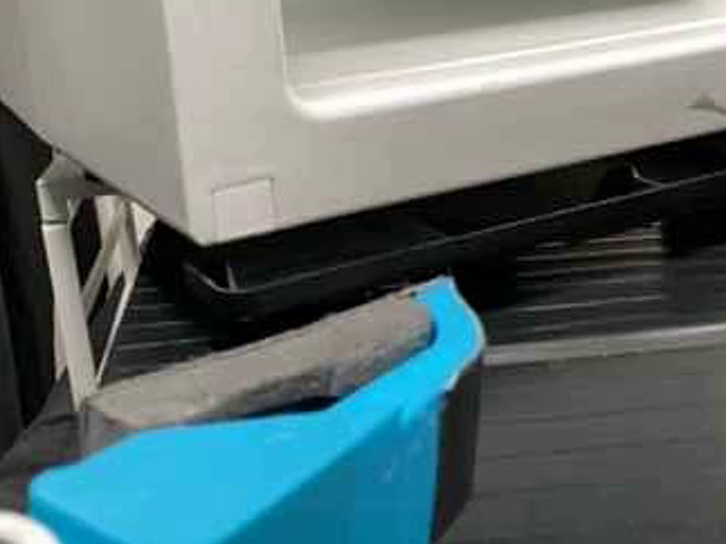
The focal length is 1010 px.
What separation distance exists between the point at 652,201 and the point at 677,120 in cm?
3.4

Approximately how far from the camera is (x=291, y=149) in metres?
0.290

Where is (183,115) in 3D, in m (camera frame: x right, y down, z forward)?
(-0.049, -0.042, 0.271)

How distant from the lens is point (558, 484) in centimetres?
23.9

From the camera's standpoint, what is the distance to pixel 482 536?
0.728 ft

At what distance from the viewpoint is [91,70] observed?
33.4 cm

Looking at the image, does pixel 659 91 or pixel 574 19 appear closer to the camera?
pixel 659 91

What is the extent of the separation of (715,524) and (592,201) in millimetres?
153

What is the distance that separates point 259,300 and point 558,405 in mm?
91

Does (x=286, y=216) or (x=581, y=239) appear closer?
(x=286, y=216)

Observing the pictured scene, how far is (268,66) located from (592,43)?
0.152 meters

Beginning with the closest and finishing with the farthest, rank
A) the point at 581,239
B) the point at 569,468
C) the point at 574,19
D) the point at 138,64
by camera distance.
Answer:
the point at 569,468 < the point at 138,64 < the point at 581,239 < the point at 574,19

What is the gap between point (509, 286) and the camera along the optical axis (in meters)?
0.353

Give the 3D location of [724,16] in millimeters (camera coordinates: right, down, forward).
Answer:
(151, -107, 424)

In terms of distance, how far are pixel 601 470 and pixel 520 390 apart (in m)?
0.044

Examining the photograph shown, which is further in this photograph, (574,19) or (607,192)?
(574,19)

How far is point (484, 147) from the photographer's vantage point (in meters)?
0.325

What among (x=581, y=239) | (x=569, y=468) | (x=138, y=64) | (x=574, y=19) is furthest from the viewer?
(x=574, y=19)

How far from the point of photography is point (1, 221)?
30.40 inches

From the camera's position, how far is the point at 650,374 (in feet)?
0.939

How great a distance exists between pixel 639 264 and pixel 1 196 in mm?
547

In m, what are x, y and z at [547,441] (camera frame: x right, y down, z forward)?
(0.045, 0.041, 0.256)

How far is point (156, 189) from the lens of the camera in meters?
0.302
